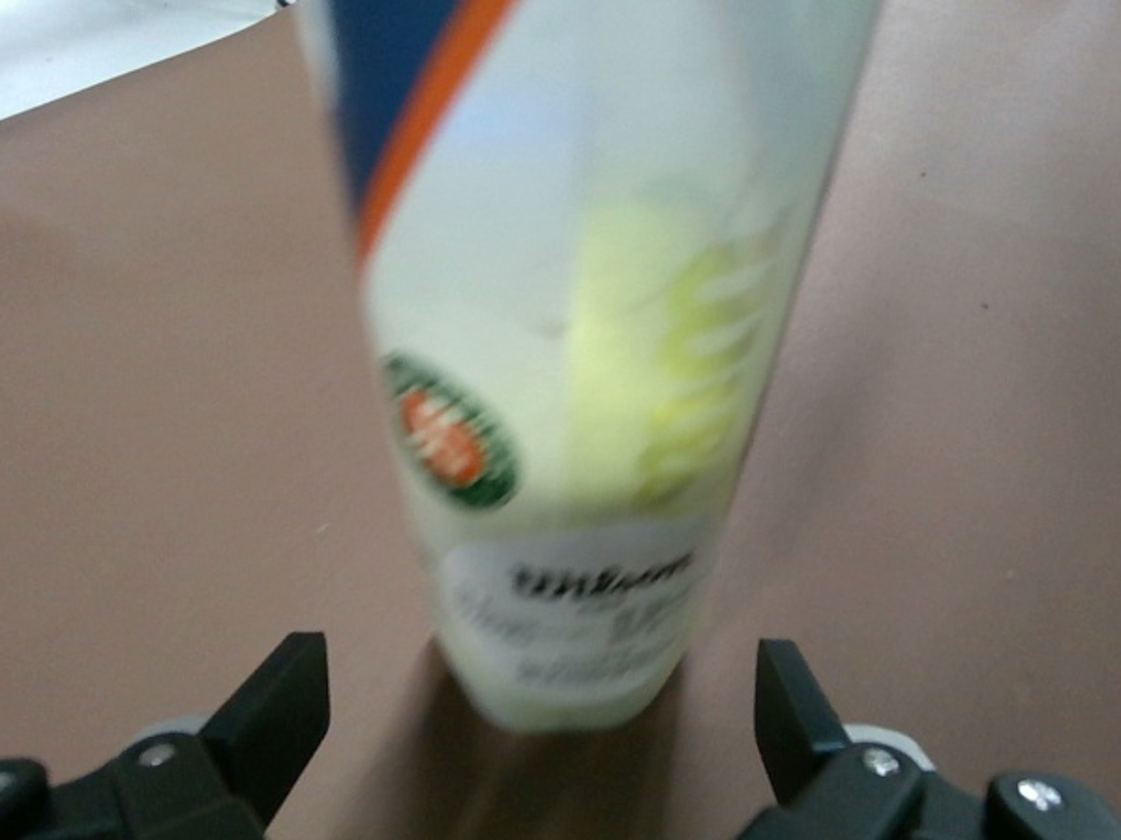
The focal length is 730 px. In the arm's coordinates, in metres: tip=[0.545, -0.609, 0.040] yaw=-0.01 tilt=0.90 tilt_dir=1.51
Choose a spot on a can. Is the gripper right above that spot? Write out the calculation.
Can: pixel (583, 325)
Going straight down, the gripper lands at: (543, 682)
Gap right in the image: about 0.005 m
Gap up in the image: about 0.000 m
Image right, in the arm's axes = (cos(yaw), sin(yaw)) = (cos(-0.01), sin(-0.01)) = (1.000, -0.010)
Image up, in the arm's axes = (-sin(yaw), cos(yaw)) = (0.010, 1.000)
Move = gap right * image right + gap up * image up = 0.005 * (1.000, -0.010) + 0.000 * (0.010, 1.000) = (0.005, 0.000) m
Goal = tip + move = (0.545, -0.609) + (0.005, 0.000) = (0.550, -0.609) m
Length of the move = sqrt(0.005^2 + 0.000^2) = 0.005 m
Lined up (within 0.02 m)? 0.005 < 0.02, so yes
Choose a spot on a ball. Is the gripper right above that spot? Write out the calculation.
Ball: pixel (670, 351)
Going straight down, the gripper lands at: (543, 682)
Gap right in the image: about 0.017 m
Gap up in the image: about 0.002 m
Image right, in the arm's axes = (cos(yaw), sin(yaw)) = (cos(-0.01), sin(-0.01)) = (1.000, -0.010)
Image up, in the arm's axes = (-sin(yaw), cos(yaw)) = (0.010, 1.000)
Move = gap right * image right + gap up * image up = 0.017 * (1.000, -0.010) + 0.002 * (0.010, 1.000) = (0.017, 0.002) m
Goal = tip + move = (0.545, -0.609) + (0.017, 0.002) = (0.562, -0.607) m
Length of the move = sqrt(0.017^2 + 0.002^2) = 0.017 m
Lined up (within 0.02 m)? 0.017 < 0.02, so yes
